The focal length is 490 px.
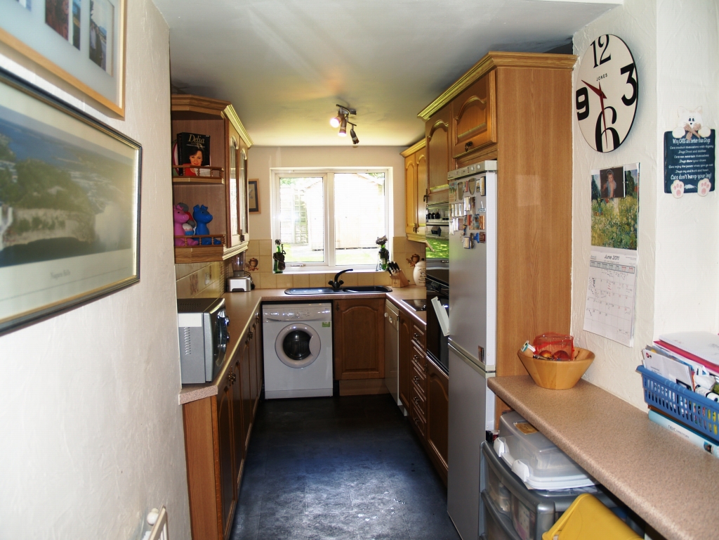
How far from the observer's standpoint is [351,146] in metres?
4.73

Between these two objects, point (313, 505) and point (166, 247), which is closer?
point (166, 247)

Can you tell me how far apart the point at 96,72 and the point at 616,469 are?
1.54 meters

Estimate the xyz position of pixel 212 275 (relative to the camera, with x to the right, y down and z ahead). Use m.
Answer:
(-1.15, 0.04, 3.83)

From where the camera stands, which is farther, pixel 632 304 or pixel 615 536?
pixel 632 304

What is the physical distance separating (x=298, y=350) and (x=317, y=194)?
159 centimetres

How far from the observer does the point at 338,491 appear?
107 inches

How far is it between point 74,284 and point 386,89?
219 cm

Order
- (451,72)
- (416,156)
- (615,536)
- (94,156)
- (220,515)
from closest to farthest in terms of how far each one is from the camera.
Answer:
(94,156) < (615,536) < (220,515) < (451,72) < (416,156)

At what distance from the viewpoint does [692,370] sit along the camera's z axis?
134 cm

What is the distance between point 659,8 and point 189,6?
1.52 metres

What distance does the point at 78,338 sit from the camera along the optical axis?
1.00m

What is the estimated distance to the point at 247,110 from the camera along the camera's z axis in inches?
124

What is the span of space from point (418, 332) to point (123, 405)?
210 cm

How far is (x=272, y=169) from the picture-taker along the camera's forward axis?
4.73 m

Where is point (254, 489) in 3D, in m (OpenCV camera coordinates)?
(-0.59, 1.24, 2.77)

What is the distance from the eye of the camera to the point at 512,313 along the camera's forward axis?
1.98 m

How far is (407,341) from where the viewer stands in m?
3.46

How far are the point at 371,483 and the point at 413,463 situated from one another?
1.15 ft

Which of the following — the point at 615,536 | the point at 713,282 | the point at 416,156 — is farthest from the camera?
the point at 416,156

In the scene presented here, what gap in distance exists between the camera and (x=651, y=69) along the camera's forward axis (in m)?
1.57

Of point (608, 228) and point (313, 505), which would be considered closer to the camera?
point (608, 228)

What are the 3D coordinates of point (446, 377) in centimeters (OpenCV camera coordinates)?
(44, 55, 250)
